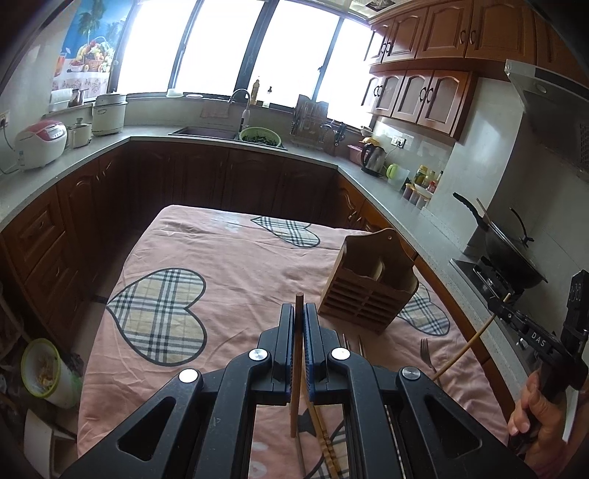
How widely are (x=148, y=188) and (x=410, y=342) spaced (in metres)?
1.714

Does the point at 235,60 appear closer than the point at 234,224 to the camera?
No

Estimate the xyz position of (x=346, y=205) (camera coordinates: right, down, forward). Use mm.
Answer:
(304, -299, 1382)

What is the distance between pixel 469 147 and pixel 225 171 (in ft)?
4.730

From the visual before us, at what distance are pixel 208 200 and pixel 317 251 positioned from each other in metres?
1.158

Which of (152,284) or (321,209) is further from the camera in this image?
(321,209)

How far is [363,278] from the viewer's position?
0.389 metres

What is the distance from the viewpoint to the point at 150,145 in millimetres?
1153

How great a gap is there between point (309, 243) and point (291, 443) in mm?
515

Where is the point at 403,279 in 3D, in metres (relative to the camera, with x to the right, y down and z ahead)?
(0.212, 0.053, 0.426)

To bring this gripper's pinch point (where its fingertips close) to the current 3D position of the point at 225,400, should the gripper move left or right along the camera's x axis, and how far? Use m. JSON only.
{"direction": "left", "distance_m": 0.022}

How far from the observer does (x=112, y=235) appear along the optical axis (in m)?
1.210

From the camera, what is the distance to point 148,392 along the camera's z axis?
0.225 meters

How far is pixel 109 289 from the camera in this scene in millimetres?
1101

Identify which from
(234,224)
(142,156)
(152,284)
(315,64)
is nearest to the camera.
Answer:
(152,284)

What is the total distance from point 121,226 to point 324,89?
2.069 metres

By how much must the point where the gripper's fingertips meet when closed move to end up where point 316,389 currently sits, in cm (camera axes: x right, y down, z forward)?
(0.7, 1.1, -6.3)

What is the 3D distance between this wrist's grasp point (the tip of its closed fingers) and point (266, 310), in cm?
30.7

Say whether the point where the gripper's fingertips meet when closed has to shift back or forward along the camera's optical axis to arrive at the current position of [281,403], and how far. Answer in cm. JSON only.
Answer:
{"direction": "back", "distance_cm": 6.3}

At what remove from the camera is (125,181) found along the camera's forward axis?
4.019ft

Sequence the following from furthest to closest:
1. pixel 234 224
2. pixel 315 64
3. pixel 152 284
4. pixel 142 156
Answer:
pixel 315 64 → pixel 142 156 → pixel 234 224 → pixel 152 284

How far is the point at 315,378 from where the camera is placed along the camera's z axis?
0.072m

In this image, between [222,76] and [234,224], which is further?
[222,76]

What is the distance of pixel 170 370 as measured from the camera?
26.8 cm

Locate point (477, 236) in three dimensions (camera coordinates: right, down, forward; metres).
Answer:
(0.828, -0.076, 0.817)

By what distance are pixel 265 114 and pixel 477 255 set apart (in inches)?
73.34

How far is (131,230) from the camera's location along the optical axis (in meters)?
1.485
